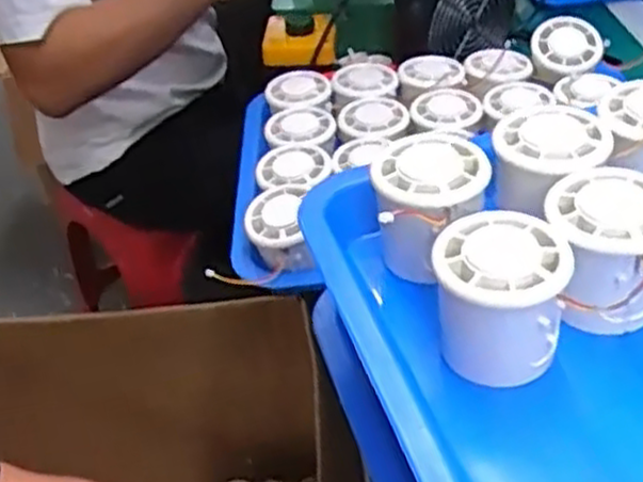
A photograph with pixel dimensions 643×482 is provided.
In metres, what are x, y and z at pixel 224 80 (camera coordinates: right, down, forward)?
(-0.133, -0.221, 1.112)

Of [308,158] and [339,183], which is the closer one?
[339,183]

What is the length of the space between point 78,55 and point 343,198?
47.2 cm

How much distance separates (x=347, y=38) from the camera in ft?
2.755

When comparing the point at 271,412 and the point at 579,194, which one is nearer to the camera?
the point at 579,194

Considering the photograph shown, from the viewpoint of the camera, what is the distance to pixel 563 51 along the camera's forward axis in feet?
2.257

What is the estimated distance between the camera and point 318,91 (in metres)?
0.704

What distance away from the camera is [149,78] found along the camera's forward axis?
1.032 meters

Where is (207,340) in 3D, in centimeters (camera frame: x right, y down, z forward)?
(-15.0, 13.1, 107.4)

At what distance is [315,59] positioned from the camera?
0.776 m

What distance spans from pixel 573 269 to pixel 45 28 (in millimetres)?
620

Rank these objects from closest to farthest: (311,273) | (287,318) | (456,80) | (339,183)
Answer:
(339,183) < (311,273) < (456,80) < (287,318)

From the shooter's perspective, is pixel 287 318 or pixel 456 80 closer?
pixel 456 80

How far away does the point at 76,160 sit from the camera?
1.075 metres

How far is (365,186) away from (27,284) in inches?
58.30

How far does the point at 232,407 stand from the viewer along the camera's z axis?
1140 millimetres

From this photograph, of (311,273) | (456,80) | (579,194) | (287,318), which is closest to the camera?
(579,194)

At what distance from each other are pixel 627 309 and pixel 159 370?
830mm

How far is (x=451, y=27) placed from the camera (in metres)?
0.756

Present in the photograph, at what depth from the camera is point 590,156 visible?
1.275 ft

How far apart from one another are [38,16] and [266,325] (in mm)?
477

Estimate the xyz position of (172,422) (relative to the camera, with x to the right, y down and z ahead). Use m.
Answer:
(-0.210, 0.256, 1.153)

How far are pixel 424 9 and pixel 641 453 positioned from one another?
1.419 ft
